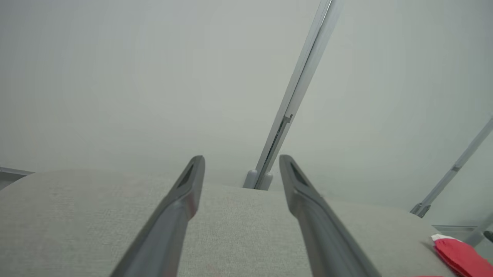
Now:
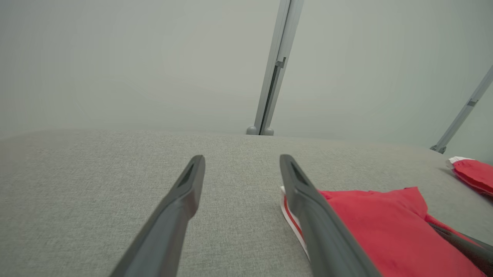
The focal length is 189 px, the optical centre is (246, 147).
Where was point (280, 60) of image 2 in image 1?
[287, 116]
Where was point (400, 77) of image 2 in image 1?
[392, 141]
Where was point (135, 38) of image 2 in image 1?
[160, 82]
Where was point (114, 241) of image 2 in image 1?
out of view
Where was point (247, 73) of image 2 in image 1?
[256, 124]
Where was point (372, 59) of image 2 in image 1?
[368, 124]
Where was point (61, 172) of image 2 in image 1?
[89, 232]
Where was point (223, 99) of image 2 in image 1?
[230, 143]
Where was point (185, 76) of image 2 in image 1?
[199, 120]
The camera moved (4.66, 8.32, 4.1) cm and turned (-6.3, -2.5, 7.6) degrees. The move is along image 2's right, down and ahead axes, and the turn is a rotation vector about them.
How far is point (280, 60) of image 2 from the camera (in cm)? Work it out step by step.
Same point in image 1: (287, 116)
Lens distortion: small
Without the rotation = (287, 116) rotated by (6.3, 2.5, -7.6) degrees = (291, 88)
Disparity in y = 88 - 60 = 28 px
Pixels from centre = 88 - 147 = -59 px
Depth = (focal length * move down - pixels from centre * move ahead) / disparity = (189 * 8.32 - (-59) * 4.1) / 28 = (1572.48 - (-241.9)) / 28 = 1814.38 / 28 = 64.8 cm
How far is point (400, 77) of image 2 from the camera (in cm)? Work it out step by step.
Same point in image 1: (392, 141)
Lens distortion: too large to triangulate
Depth ≈ 74.2 cm
